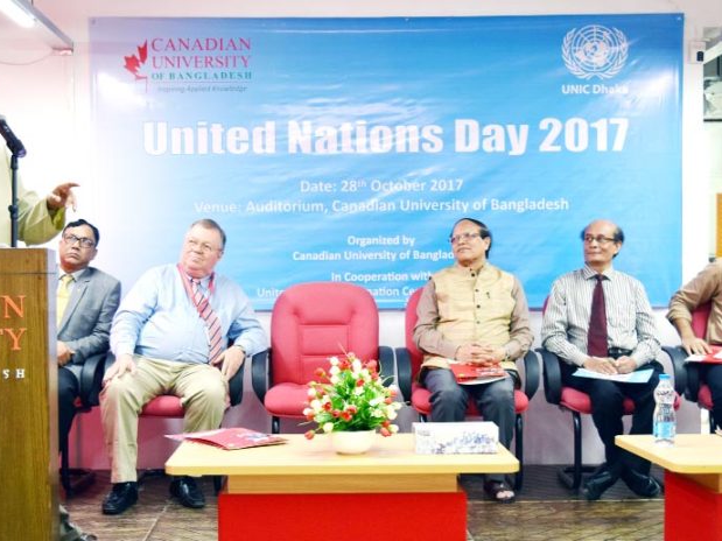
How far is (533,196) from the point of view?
4.65 metres

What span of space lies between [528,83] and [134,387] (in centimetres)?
272

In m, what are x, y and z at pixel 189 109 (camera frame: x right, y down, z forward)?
(-0.97, -0.91, 4.55)

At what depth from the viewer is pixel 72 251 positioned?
4.25m

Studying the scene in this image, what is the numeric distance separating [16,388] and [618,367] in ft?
9.65

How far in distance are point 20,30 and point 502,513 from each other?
12.0 ft

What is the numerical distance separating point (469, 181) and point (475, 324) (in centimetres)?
88

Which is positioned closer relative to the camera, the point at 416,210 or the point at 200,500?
the point at 200,500

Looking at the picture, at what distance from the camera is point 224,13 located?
182 inches

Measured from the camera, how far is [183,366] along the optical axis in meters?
4.02

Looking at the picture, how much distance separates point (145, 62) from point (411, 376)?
2.29 m

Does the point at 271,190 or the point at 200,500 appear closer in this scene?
the point at 200,500

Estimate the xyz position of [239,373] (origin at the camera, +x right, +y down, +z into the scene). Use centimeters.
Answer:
(-60, 51, 400)

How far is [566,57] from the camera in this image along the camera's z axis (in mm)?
4654

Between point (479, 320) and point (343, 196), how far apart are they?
1.05m

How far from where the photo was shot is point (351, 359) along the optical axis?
2.57 metres

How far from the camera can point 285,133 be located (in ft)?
15.1

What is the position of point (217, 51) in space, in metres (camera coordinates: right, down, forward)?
(-0.81, -1.23, 4.56)

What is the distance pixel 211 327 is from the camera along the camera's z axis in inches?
163

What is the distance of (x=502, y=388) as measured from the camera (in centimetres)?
387
